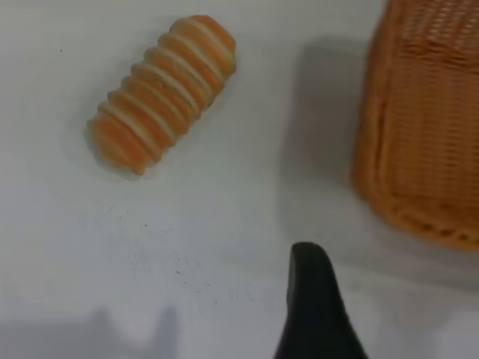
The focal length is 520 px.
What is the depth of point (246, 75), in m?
0.40
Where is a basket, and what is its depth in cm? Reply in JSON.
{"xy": [425, 104], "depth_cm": 40.9}
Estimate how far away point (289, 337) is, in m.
0.09
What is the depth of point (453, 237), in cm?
32.6
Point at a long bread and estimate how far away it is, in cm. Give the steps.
Location: (162, 92)
Edges: (104, 162), (222, 27)
Span in the image = √((222 − 104)² + (162 − 27)²) = 179 px
Real span ≈ 11.5 cm
Distance from the camera = focal length × real span ÷ span in the image = 520 × 11.5 ÷ 179 = 33.4 cm
